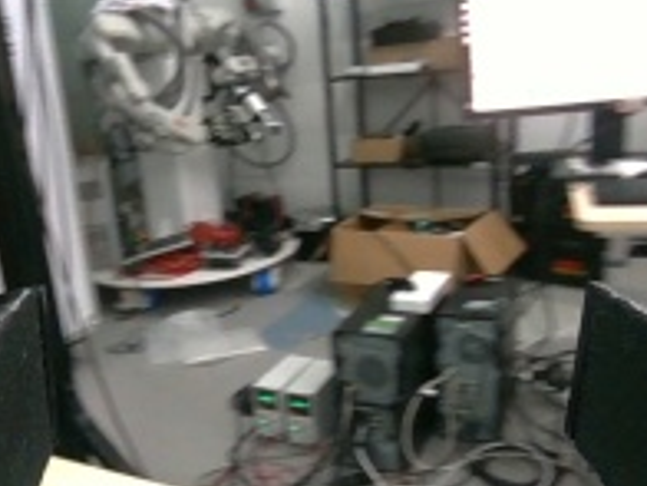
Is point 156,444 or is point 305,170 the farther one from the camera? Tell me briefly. Point 305,170 sits farther back.
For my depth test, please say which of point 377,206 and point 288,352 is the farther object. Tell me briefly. Point 377,206 is the more distant one.
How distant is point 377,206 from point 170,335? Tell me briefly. The distance is about 1.28 m.
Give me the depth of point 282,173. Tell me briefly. It's about 3.68 m away.
